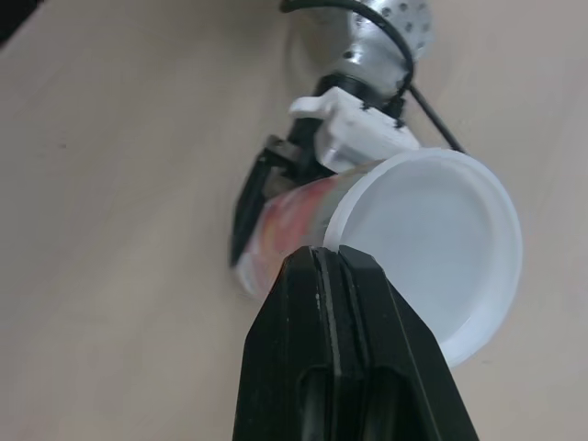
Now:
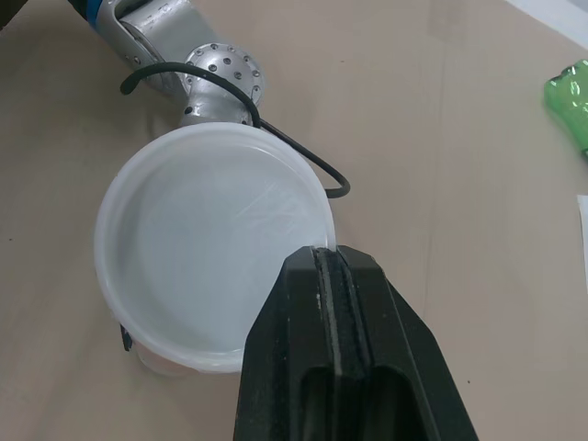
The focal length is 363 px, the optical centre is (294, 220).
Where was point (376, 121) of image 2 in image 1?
[502, 96]
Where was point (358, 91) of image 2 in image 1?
[496, 55]
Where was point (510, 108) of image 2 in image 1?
out of view
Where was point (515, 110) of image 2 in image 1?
out of view
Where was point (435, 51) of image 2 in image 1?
out of view
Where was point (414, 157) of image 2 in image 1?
[525, 146]
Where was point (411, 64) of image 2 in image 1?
[563, 35]
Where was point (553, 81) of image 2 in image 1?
out of view
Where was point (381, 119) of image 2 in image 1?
[508, 95]
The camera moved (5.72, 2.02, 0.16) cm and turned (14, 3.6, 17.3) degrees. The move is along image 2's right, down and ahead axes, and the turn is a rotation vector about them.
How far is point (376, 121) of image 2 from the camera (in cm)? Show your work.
Same point in image 1: (502, 96)
Lens distortion: small
With the camera's turn undone = (502, 96) rotated by (-14, -3.6, -17.3) degrees = (432, 143)
Disparity in x = 432 - 376 = 56 px
Pixels from centre = 432 - 294 = 138 px
Depth = (focal length * move right - pixels from centre * move ahead) / disparity = (363 * 5.72 - 138 * 0.16) / 56 = (2076.36 - 22.08) / 56 = 2054.28 / 56 = 36.7 cm
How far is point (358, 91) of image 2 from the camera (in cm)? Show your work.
Same point in image 1: (496, 55)
Lens distortion: small
With the camera's turn undone = (496, 55) rotated by (-14, -3.6, -17.3) degrees = (413, 113)
Disparity in x = 413 - 358 = 55 px
Pixels from centre = 413 - 294 = 119 px
Depth = (focal length * move right - pixels from centre * move ahead) / disparity = (363 * 5.72 - 119 * 0.16) / 55 = (2076.36 - 19.04) / 55 = 2057.32 / 55 = 37.4 cm
